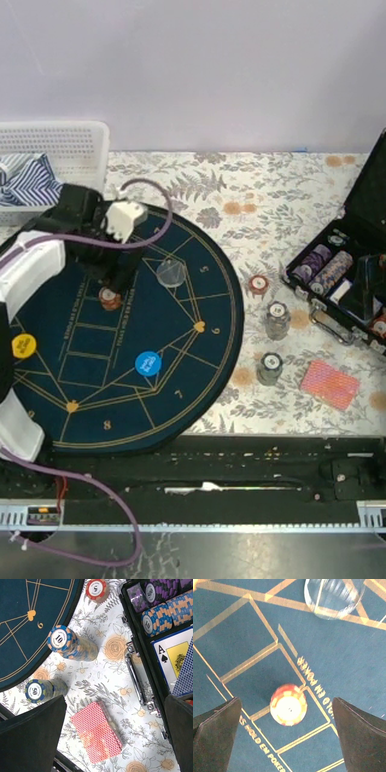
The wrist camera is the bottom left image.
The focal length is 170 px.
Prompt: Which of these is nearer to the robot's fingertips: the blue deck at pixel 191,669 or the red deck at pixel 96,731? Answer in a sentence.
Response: The blue deck sits closer.

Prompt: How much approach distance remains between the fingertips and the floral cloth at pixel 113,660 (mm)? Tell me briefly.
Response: Roughly 142 mm ahead of the tips.

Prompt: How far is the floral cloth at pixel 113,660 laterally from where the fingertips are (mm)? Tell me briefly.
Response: Looks like 4 mm to the left.

